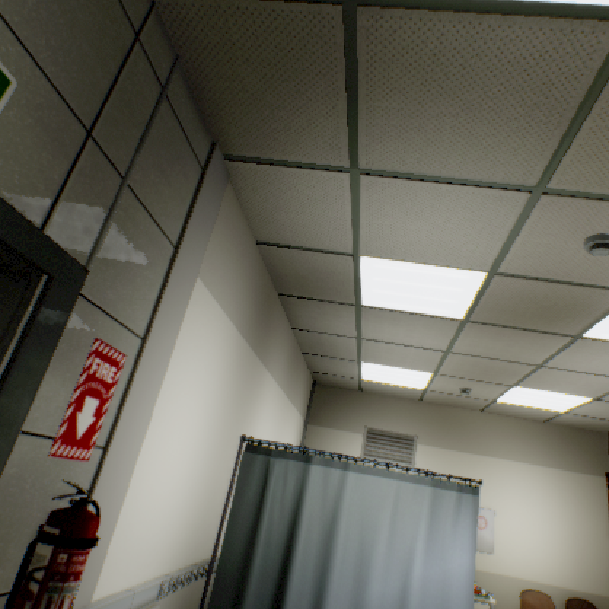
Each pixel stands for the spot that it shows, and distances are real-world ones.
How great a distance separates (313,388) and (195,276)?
17.9 feet

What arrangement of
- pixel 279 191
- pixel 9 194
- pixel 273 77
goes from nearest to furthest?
pixel 9 194, pixel 273 77, pixel 279 191

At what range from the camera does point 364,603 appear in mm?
3212

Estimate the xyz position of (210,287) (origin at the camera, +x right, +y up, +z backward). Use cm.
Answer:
(-57, 11, -292)

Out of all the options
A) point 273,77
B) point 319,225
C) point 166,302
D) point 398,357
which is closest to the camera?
point 273,77

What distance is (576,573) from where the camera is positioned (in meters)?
6.65

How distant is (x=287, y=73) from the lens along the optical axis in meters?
2.07

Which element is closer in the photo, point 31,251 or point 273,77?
point 31,251

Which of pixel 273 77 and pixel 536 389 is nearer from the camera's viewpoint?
pixel 273 77

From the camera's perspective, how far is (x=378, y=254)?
343 centimetres

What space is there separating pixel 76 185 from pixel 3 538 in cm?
116

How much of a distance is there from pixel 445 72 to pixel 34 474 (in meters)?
2.16

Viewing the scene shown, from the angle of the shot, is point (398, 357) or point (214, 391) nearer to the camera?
point (214, 391)

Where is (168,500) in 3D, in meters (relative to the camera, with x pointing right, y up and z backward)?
(-0.78, -1.12, -2.79)

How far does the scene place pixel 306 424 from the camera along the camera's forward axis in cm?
760

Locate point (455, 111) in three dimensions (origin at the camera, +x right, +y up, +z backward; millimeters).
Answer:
(690, 883, -2056)

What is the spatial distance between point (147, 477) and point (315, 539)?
1522mm

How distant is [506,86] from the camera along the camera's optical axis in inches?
73.9

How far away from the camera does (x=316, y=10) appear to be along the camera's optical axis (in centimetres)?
176

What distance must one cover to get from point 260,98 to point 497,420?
6947 millimetres

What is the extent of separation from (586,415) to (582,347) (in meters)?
3.02

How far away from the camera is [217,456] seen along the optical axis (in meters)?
3.55

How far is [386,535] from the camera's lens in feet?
11.0
